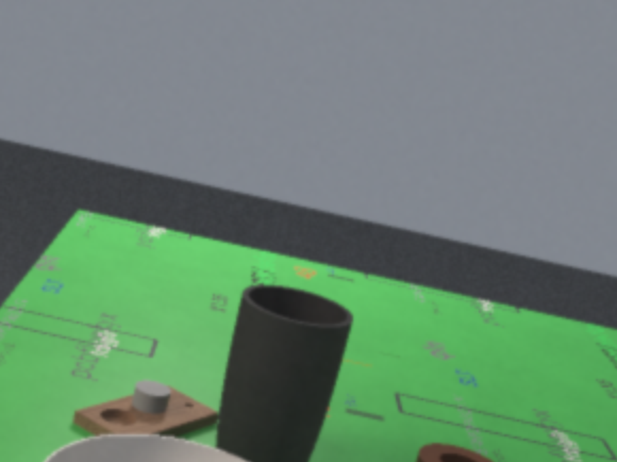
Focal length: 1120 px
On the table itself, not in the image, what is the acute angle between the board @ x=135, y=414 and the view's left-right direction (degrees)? 56
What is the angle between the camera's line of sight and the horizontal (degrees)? 13
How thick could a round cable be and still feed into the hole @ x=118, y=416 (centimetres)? 2.6
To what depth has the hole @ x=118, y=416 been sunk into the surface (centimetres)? 0.6
